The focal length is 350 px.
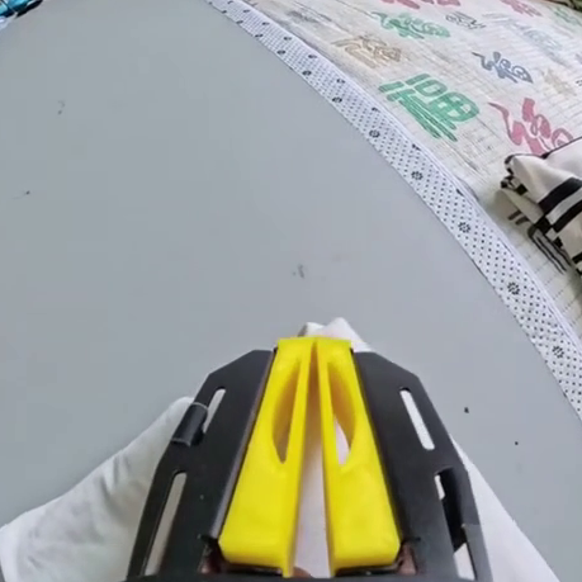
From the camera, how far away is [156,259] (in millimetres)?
363

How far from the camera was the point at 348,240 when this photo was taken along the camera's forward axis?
362mm

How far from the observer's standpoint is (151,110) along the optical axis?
48.3cm

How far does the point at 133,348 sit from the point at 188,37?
2.056ft

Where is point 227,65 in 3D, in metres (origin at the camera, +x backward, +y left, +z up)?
(-0.533, 0.110, 0.379)

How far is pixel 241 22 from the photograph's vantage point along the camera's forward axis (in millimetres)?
620

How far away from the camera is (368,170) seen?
40.9cm

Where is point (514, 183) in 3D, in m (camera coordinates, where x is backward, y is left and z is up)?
(-0.393, -0.282, 0.146)

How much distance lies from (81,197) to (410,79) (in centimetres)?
52.7

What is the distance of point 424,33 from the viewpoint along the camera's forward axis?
1.989 feet

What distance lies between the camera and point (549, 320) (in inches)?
12.29

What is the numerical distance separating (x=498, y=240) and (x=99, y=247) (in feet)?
1.479

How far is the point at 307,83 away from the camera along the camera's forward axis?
498 mm

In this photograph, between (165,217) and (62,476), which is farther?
(165,217)

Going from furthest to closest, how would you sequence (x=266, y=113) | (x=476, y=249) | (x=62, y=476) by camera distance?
(x=266, y=113) > (x=476, y=249) > (x=62, y=476)

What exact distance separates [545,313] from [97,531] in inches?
19.17

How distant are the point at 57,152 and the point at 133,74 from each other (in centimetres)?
20.6

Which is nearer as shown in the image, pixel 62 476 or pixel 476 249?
pixel 62 476

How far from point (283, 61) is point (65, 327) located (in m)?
0.513

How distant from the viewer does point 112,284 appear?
0.354 m

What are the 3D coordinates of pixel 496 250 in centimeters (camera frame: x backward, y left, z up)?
(-34.9, -22.3, 4.9)

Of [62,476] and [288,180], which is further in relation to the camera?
[288,180]

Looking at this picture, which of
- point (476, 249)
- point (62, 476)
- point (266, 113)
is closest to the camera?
point (62, 476)
